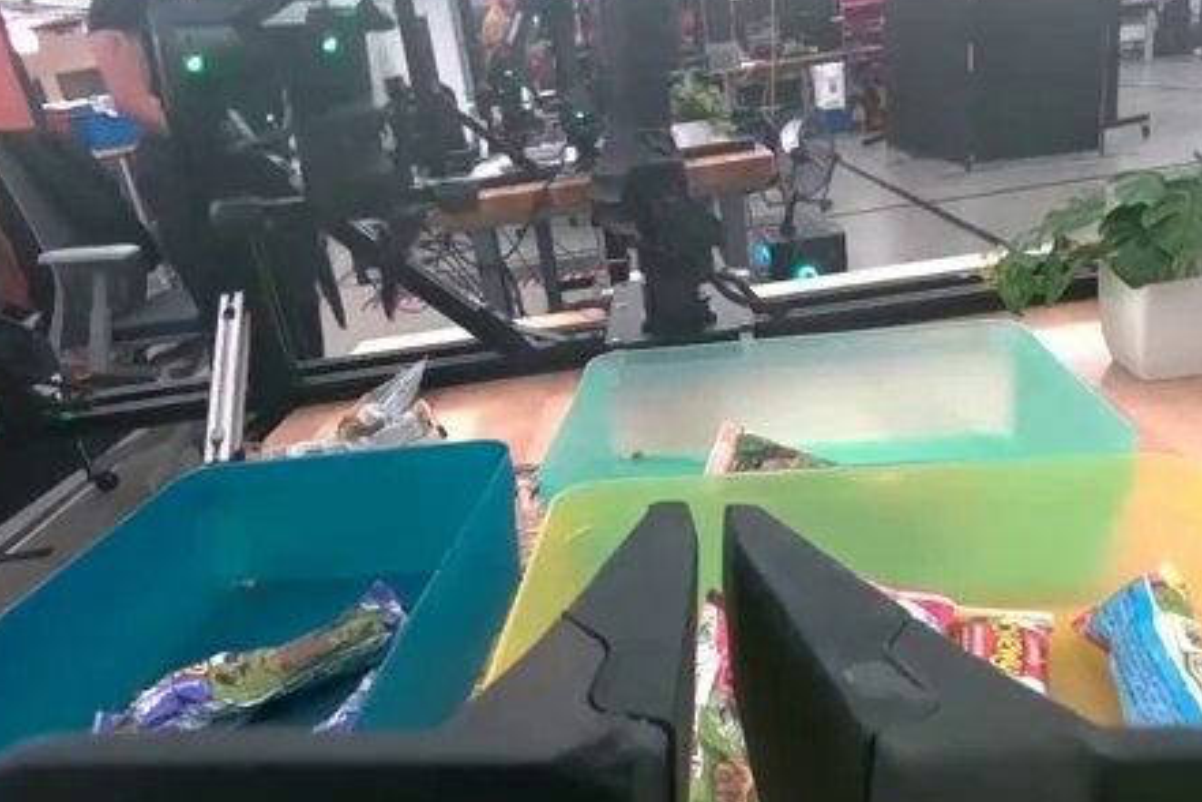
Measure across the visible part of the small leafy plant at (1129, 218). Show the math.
Real size ≈ 6.6 cm
Edge pixels: (1118, 176), (1147, 281)
Size in pixels = √((1147 − 1118)² + (281 − 176)²) = 109 px
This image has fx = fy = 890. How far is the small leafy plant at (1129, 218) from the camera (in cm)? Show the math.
Depth = focal length × real size / size in pixels = 890 × 6.6 / 109 = 53.9 cm
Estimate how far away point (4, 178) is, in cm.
218.6
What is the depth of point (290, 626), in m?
0.43
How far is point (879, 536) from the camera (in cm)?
36.1
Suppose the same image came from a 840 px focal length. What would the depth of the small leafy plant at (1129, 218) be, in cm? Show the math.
Depth = focal length × real size / size in pixels = 840 × 6.6 / 109 = 50.9 cm
